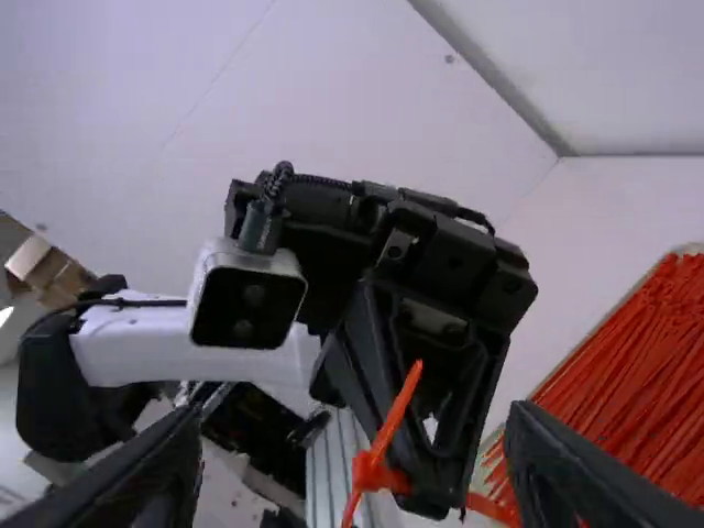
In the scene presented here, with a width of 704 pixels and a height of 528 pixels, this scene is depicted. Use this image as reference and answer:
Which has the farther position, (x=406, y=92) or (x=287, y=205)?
(x=406, y=92)

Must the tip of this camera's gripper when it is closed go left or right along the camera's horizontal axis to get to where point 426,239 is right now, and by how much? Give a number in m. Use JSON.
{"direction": "right", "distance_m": 0.029}

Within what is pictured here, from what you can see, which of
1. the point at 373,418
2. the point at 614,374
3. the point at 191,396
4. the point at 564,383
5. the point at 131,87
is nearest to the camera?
the point at 373,418

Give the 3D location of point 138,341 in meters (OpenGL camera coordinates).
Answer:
(-0.153, -0.051, -0.304)

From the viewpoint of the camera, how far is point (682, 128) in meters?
0.586

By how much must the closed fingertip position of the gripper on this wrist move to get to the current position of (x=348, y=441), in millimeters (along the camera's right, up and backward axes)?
(-10, -269, -665)

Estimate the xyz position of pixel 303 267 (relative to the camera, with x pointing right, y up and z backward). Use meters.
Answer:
(-0.023, 0.001, -0.196)

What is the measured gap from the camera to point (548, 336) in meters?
0.580

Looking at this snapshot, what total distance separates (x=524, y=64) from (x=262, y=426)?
2006 mm

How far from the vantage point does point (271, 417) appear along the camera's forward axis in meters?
2.193

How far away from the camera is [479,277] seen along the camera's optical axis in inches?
7.06

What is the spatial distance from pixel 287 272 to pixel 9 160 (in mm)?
864

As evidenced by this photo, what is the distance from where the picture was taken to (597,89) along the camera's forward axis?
2.147ft

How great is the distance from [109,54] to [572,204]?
2.777 feet

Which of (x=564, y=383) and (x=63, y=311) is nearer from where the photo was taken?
(x=63, y=311)

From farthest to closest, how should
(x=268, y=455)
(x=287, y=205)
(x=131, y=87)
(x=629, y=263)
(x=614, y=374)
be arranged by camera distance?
1. (x=268, y=455)
2. (x=131, y=87)
3. (x=629, y=263)
4. (x=614, y=374)
5. (x=287, y=205)

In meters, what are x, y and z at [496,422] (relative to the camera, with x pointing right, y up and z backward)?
(0.183, -0.197, -0.549)

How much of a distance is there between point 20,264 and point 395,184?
279.9 cm

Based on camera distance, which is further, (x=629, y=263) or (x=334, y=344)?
(x=629, y=263)

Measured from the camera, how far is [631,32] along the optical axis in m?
0.522

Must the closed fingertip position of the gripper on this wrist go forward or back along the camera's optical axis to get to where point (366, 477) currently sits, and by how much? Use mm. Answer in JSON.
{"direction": "forward", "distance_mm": 19}

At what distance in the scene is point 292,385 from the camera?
12.01 inches

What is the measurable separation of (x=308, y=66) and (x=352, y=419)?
2.169ft

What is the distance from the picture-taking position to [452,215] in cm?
22.0

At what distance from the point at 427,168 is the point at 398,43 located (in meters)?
0.236

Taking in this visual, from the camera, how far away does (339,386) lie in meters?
0.179

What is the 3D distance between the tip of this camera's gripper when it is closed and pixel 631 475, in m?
0.052
